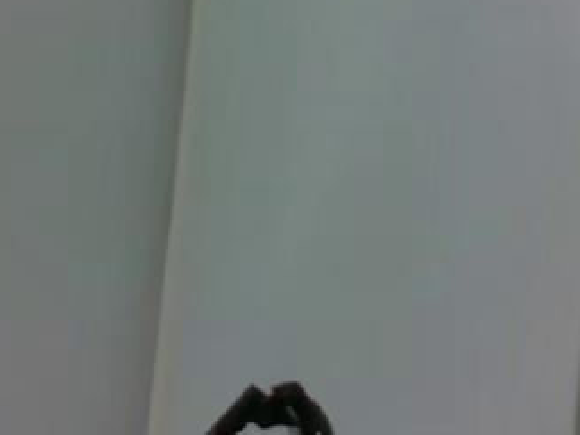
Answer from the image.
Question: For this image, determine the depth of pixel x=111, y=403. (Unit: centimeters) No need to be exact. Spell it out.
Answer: Eighty centimetres

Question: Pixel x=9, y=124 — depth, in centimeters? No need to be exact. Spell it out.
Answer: Seventy-three centimetres

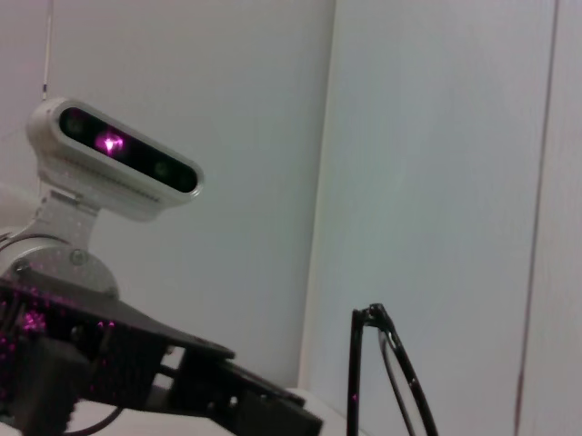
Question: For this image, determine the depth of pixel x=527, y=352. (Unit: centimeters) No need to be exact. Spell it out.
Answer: Forty-nine centimetres

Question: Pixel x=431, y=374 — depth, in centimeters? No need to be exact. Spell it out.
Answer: Fifty-nine centimetres

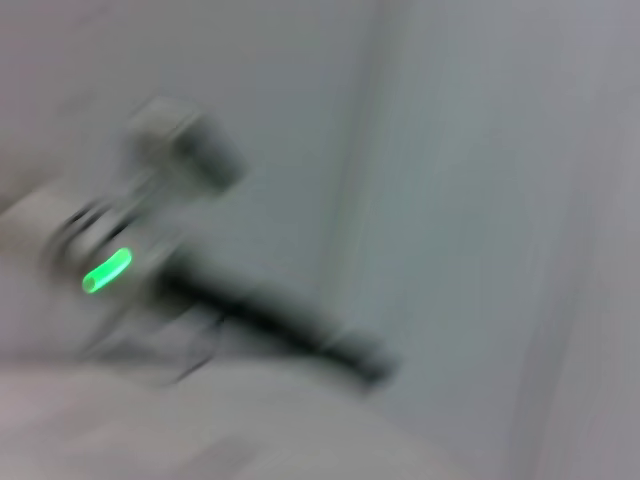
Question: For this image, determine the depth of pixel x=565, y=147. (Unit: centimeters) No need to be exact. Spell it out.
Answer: Fifty-three centimetres

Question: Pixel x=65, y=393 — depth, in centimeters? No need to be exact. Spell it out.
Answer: Sixty-two centimetres

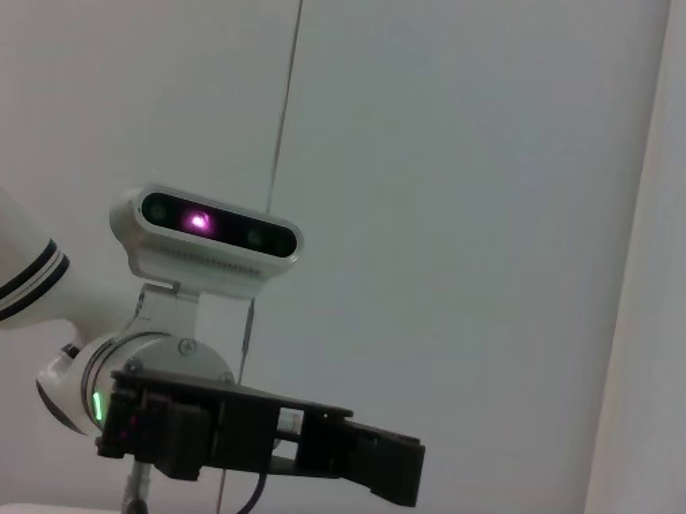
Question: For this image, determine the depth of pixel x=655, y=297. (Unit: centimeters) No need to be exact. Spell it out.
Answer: Seventy-nine centimetres

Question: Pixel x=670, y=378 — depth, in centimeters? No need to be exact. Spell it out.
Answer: Seventy-five centimetres

